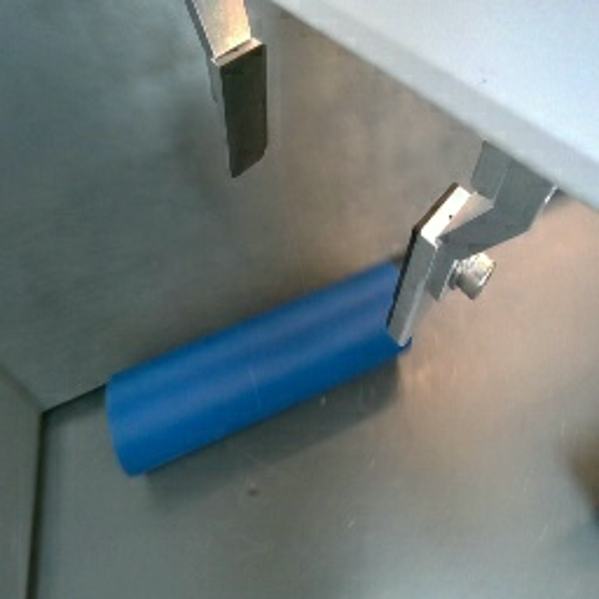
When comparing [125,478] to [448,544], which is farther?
[125,478]

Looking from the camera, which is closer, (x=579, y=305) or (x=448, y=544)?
(x=448, y=544)

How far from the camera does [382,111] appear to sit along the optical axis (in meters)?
0.230

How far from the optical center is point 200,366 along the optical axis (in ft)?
0.568

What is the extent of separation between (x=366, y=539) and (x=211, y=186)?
0.531 ft

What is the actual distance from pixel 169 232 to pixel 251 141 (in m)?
0.068

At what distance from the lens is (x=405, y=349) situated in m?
0.211

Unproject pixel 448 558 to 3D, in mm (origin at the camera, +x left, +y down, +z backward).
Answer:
(-69, 86, -162)

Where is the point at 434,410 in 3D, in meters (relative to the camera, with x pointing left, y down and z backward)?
(-0.076, 0.044, -0.195)

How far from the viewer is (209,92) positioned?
210 millimetres

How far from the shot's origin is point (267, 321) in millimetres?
182

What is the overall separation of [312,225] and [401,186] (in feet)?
0.203

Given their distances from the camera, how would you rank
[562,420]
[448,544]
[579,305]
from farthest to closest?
[579,305] → [562,420] → [448,544]

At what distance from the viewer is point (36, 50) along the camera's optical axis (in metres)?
0.193

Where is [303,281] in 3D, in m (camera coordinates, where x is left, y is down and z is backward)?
(-0.006, -0.009, -0.225)

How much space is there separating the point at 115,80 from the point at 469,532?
9.83 inches

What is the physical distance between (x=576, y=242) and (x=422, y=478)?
17.0cm

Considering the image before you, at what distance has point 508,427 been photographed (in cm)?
18.7

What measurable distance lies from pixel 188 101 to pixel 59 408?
15.3 centimetres

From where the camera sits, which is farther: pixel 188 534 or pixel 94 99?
pixel 94 99

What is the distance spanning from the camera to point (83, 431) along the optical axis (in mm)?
204

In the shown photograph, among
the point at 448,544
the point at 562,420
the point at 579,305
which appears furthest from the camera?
the point at 579,305

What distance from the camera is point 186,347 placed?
0.181 metres
